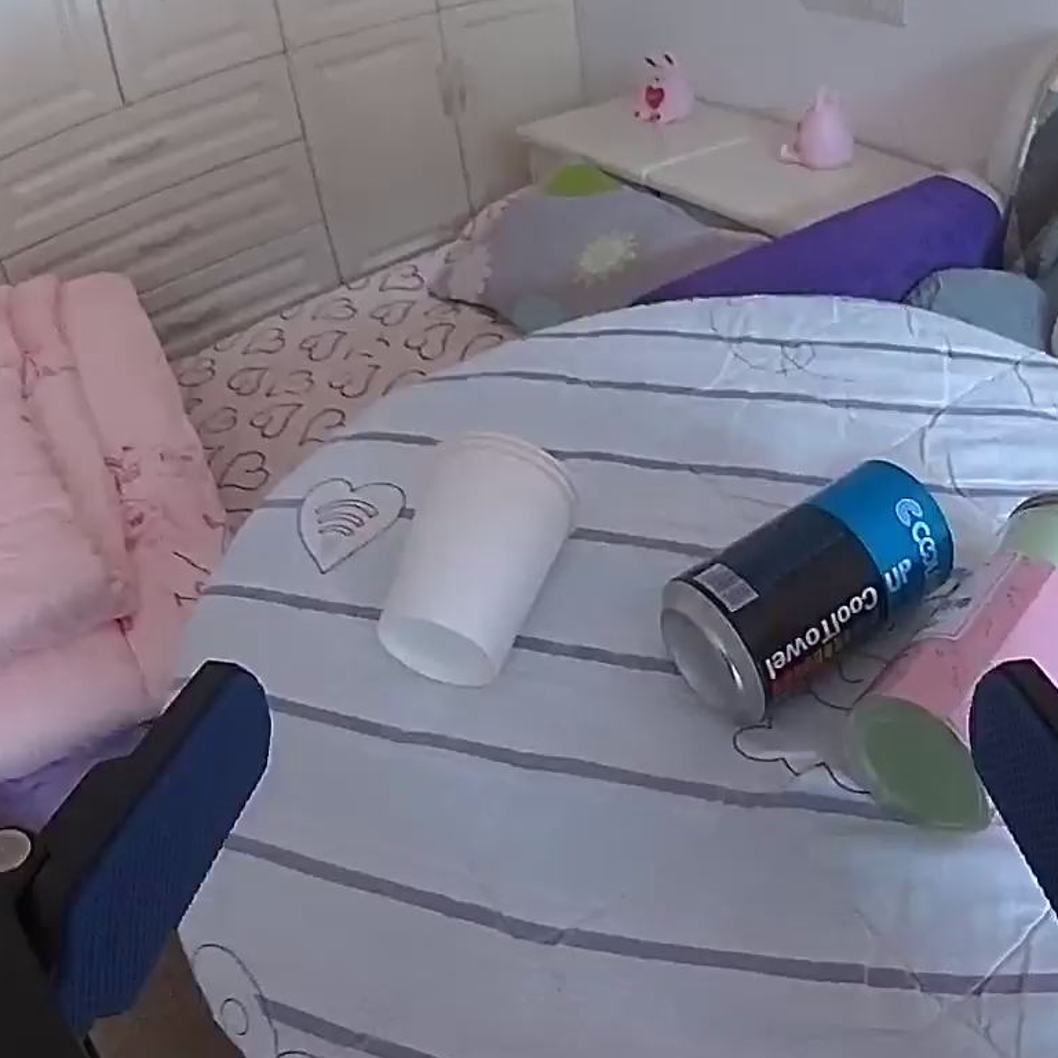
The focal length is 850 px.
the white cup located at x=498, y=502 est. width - 6.0 centimetres.
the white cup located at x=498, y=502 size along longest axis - 11.0 centimetres.
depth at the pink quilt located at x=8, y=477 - 79.9 centimetres.
